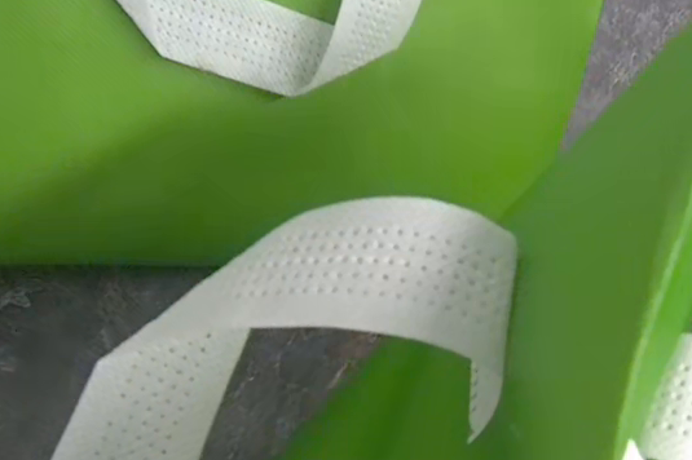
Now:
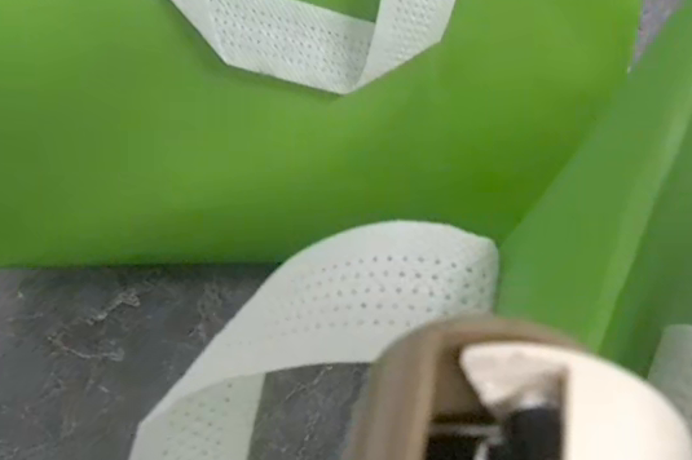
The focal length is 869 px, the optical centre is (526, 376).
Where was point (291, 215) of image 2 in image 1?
[214, 218]
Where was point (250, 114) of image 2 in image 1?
[182, 110]
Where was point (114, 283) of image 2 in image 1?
out of view
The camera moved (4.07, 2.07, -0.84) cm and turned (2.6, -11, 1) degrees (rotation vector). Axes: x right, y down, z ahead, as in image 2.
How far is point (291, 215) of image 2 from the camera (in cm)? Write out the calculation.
Same point in image 1: (214, 218)
Lens distortion: small, but non-square pixels can throw off triangulation
Depth by eye: about 32.9 cm
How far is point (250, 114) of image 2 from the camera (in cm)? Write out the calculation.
Same point in image 1: (182, 110)
Lens distortion: small, but non-square pixels can throw off triangulation
Depth by eye: about 30.1 cm
